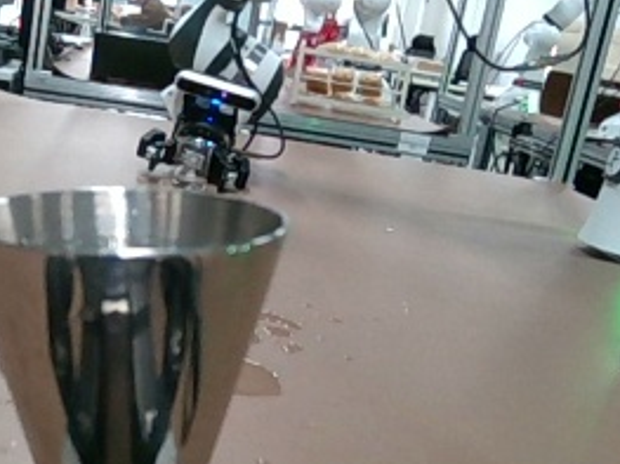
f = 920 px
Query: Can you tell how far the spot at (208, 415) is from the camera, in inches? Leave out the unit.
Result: 4.8
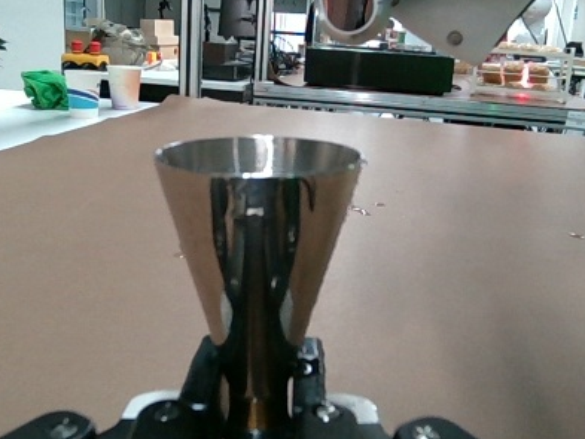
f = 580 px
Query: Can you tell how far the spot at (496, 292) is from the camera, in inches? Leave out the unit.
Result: 16.4
